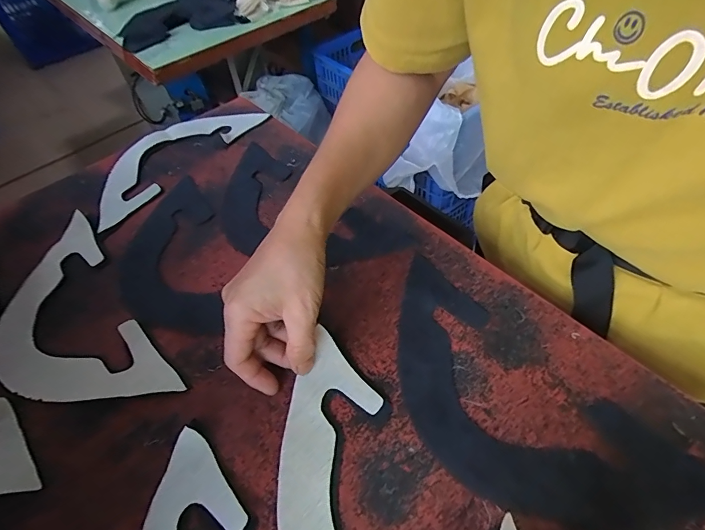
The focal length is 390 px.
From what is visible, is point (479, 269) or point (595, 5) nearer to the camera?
point (595, 5)

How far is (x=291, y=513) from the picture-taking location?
10.09 inches

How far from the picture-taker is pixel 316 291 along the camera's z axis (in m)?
0.281

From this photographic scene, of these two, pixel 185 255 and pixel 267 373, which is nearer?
pixel 267 373

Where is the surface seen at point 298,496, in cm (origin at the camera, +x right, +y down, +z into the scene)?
(-3.6, 15.3, 26.1)

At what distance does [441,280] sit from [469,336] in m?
0.060

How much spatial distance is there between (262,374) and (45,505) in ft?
0.549

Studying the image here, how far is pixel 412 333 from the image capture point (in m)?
0.332

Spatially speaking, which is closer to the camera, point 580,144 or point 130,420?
point 580,144

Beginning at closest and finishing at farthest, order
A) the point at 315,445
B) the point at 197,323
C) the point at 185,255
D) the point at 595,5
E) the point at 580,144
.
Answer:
the point at 595,5 → the point at 580,144 → the point at 315,445 → the point at 197,323 → the point at 185,255

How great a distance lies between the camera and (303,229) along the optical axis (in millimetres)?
280

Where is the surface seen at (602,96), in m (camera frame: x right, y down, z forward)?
(0.119, -0.080, 0.187)

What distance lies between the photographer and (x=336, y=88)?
3.949 ft

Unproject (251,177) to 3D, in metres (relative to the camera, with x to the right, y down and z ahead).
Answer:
(-0.122, -0.105, 0.476)

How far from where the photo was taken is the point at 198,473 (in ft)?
0.891

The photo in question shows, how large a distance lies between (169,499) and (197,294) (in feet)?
0.572

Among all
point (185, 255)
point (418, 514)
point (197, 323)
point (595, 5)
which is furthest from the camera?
point (185, 255)

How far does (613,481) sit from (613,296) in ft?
0.481

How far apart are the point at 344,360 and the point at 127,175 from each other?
1.247 feet

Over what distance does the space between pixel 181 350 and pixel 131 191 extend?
0.241 metres

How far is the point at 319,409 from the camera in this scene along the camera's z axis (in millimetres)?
294

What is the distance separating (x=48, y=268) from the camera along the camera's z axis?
1.329 ft

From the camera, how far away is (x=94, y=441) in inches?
11.74
